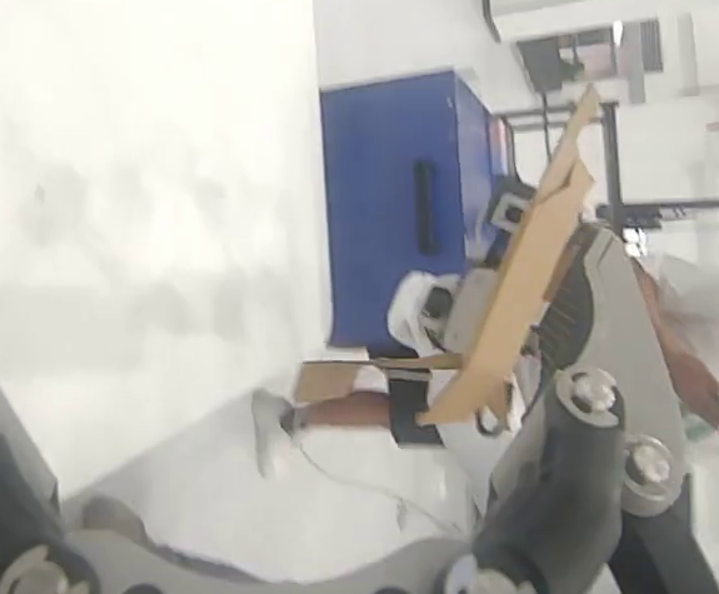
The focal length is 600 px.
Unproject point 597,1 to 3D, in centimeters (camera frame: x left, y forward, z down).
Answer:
(-226.8, 562.7, -277.7)

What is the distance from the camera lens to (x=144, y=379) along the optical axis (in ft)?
1.612

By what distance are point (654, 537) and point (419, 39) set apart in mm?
4297

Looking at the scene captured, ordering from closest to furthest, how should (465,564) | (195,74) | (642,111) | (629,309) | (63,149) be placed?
1. (465,564)
2. (629,309)
3. (63,149)
4. (195,74)
5. (642,111)

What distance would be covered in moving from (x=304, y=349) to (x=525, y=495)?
72.3 centimetres

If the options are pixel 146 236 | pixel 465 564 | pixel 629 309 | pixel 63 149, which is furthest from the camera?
pixel 146 236

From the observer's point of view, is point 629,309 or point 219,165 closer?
point 629,309

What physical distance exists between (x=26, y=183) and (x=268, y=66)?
1.321 feet

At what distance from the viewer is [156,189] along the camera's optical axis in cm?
49.8

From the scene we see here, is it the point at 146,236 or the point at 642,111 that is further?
the point at 642,111

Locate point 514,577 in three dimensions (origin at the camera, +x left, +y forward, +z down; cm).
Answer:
(-1.7, 7.3, 3.0)

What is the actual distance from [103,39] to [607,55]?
24.751 ft

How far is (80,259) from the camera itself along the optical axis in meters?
0.416

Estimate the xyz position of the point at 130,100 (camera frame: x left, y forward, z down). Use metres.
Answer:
(0.188, 0.460, -0.160)

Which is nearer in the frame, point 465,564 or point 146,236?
point 465,564

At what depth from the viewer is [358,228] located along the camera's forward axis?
0.903 m

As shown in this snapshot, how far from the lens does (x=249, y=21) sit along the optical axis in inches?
25.57

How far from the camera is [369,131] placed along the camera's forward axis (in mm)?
895

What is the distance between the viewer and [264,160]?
68.8 cm

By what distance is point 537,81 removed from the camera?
7209mm

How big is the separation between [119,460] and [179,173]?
250mm

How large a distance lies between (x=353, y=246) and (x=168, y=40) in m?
0.459

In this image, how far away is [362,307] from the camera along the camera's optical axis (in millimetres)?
910
